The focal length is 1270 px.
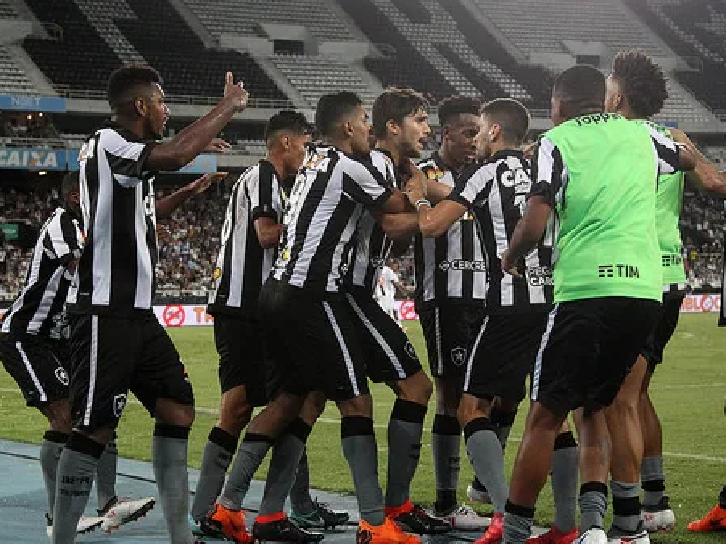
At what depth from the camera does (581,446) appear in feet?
19.8

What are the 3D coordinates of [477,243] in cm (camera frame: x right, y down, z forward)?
(66, -16, 731)

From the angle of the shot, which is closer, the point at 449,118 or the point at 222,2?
the point at 449,118

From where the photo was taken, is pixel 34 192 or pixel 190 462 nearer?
pixel 190 462

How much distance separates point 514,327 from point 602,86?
1.44 metres

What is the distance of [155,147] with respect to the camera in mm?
5697

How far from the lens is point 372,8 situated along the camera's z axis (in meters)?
57.3

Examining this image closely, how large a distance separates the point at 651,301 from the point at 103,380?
248 centimetres

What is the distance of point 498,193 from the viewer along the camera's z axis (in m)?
6.73

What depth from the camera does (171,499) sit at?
234 inches

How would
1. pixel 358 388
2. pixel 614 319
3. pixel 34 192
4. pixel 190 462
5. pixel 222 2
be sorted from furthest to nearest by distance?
pixel 222 2 → pixel 34 192 → pixel 190 462 → pixel 358 388 → pixel 614 319

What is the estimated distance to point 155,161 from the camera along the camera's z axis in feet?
18.5

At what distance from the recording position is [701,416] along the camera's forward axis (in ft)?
43.3

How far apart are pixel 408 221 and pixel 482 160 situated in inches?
35.0

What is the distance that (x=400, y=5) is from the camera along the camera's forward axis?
5780cm

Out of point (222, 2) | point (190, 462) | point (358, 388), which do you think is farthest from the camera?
point (222, 2)

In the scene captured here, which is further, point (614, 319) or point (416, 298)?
point (416, 298)

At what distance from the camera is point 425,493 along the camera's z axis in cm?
843

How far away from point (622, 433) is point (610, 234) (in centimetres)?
119

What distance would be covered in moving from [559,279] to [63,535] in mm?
2500

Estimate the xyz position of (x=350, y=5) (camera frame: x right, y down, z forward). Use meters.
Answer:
(-0.58, -12.04, 57.30)

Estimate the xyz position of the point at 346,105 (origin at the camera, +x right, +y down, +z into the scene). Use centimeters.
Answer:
(-9, -89, 677)

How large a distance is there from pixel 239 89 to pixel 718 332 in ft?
78.5
